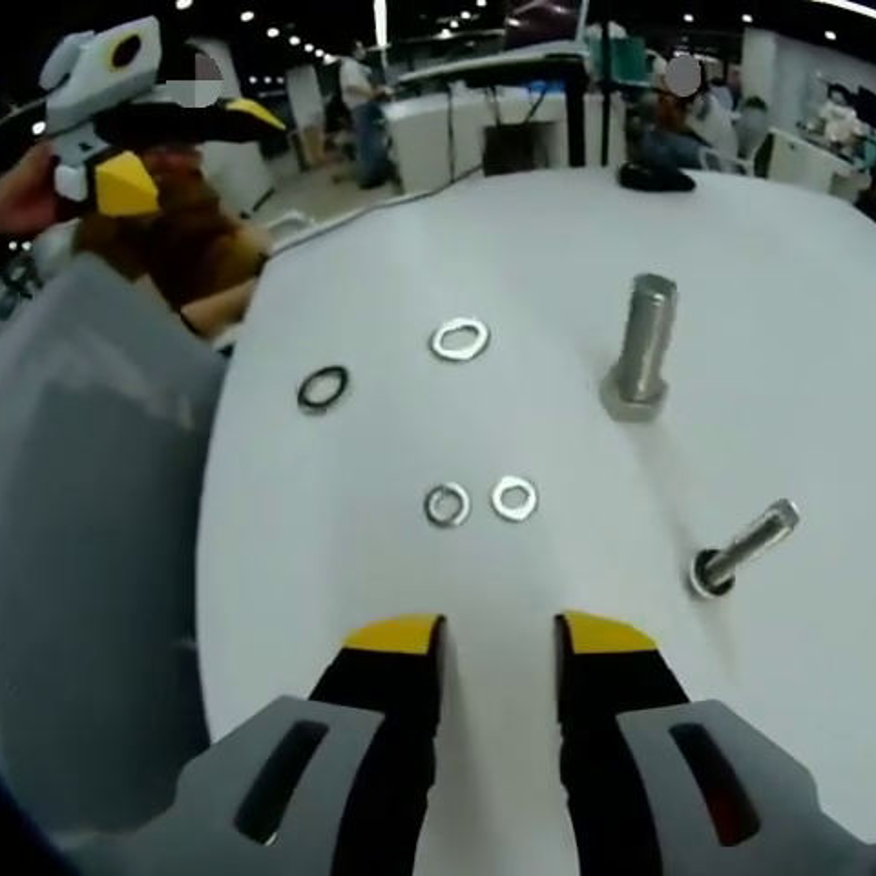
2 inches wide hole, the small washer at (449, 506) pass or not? Yes
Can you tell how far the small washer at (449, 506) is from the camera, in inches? 6.3 inches
